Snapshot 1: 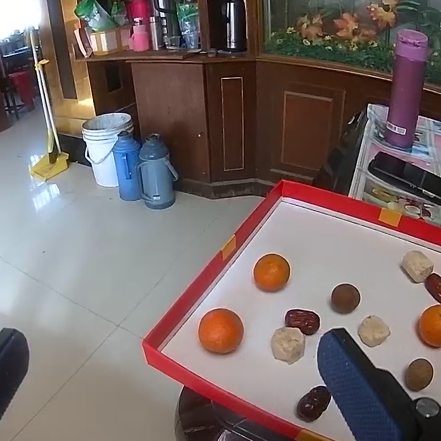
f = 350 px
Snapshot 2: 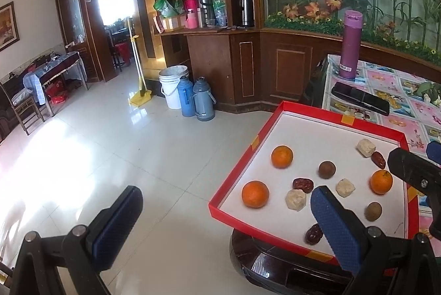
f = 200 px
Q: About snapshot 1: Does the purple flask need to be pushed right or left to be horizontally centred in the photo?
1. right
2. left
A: 2. left
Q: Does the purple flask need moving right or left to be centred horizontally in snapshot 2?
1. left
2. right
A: 1. left
